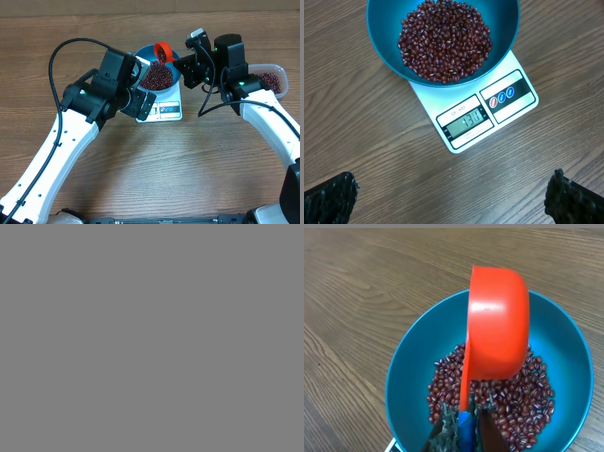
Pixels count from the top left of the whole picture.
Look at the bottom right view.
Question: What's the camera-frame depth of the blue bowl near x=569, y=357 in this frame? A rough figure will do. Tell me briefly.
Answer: About 21 cm.

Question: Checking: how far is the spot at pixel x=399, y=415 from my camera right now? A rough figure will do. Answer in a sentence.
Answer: I'd estimate 23 cm.

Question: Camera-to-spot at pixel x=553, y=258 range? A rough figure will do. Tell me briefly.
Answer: Around 37 cm.

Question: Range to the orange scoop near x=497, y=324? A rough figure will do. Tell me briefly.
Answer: 11 cm or so.

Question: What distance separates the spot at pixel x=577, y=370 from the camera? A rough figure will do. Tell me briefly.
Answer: Somewhere near 20 cm.

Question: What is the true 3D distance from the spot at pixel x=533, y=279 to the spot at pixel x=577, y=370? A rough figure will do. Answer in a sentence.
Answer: My estimate is 19 cm.

